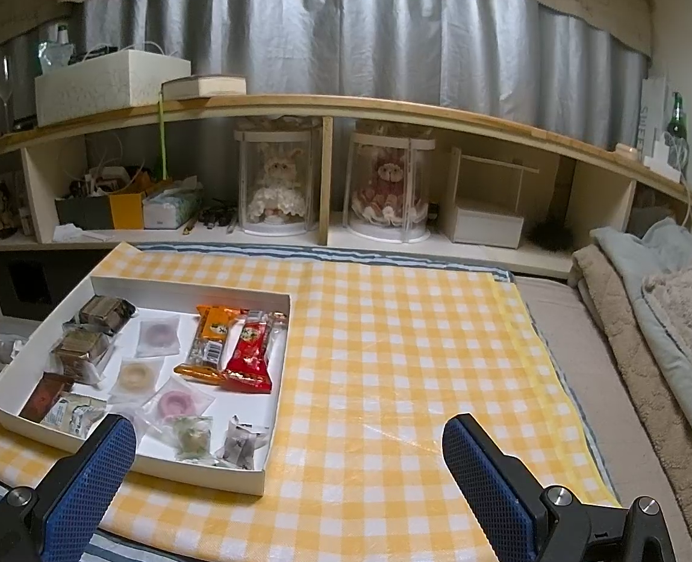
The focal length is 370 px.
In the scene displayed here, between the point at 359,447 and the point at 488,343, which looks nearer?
the point at 359,447

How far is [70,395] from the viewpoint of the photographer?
0.997 feet

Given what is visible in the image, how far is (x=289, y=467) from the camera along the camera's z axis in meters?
0.321

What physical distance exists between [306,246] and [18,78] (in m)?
1.050

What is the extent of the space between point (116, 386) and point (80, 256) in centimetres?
53.5

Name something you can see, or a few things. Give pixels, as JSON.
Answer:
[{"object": "tray", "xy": [277, 373]}]

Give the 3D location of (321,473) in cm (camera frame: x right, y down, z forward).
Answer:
(-1.8, 18.2, 32.0)

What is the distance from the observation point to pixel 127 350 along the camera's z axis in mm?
406

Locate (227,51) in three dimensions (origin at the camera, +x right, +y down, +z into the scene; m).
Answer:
(-0.266, -0.580, 0.765)

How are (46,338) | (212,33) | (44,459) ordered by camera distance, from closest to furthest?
1. (44,459)
2. (46,338)
3. (212,33)

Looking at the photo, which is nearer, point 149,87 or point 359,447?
point 359,447

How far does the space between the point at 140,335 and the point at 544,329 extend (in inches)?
24.82

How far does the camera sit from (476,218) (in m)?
0.753

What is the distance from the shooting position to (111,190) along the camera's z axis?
0.740 m

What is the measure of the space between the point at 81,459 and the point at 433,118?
0.651 meters

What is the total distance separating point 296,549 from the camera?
0.239 metres

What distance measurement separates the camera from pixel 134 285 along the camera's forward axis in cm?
46.7

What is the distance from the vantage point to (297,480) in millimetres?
309
